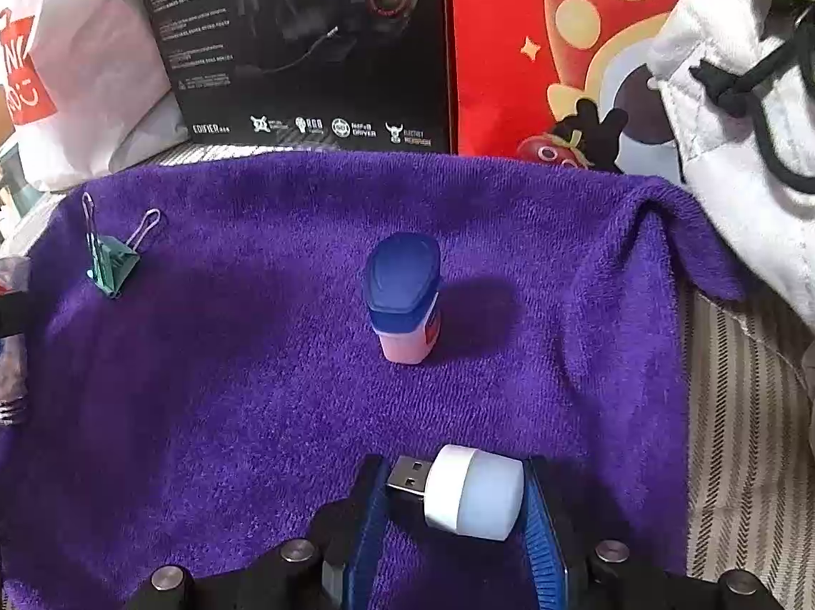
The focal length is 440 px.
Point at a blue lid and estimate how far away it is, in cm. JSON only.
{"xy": [401, 274], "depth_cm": 12.7}
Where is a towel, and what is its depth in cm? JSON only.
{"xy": [202, 409], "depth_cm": 14.2}
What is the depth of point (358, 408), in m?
0.141
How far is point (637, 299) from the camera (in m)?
0.133
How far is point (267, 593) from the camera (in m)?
0.061
